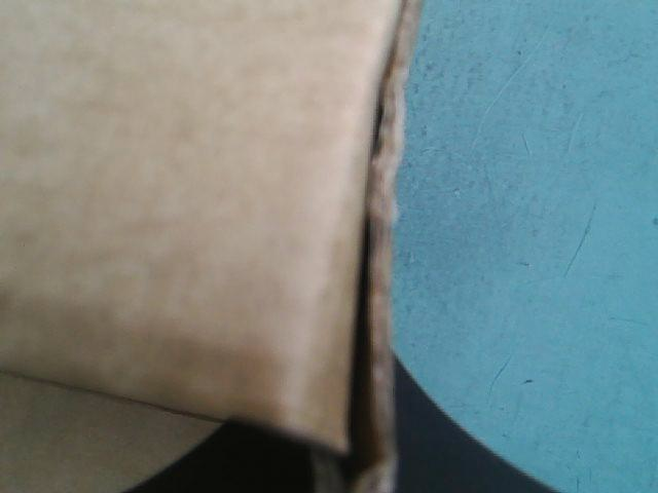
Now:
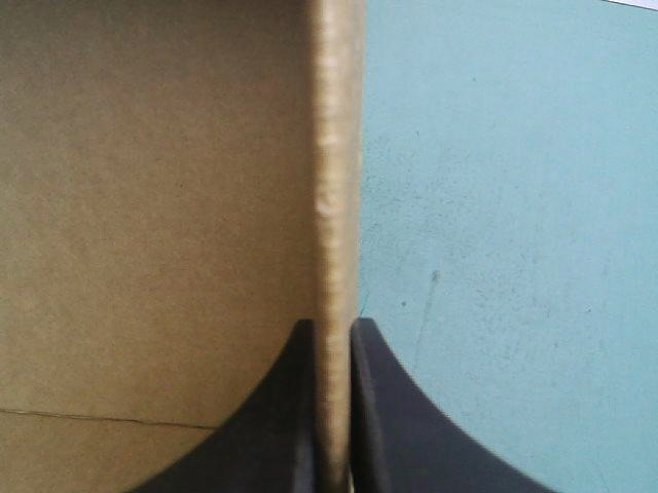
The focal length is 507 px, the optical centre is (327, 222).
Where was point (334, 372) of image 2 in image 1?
moved
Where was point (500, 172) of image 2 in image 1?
out of view
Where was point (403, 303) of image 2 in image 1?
[655, 223]
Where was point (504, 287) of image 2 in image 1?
out of view
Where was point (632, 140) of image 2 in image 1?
out of view
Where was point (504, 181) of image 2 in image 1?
out of view
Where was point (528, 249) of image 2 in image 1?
out of view
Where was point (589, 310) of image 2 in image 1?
out of view
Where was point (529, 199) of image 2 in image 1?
out of view
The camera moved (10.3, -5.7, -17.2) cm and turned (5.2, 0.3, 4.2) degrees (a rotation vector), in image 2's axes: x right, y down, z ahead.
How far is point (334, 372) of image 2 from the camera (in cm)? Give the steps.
Same point in image 1: it moved, so can't triangulate
Depth ≈ 9.2 cm
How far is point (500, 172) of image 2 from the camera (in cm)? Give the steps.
Same point in image 1: out of view, so can't triangulate
Depth ≈ 48.1 cm
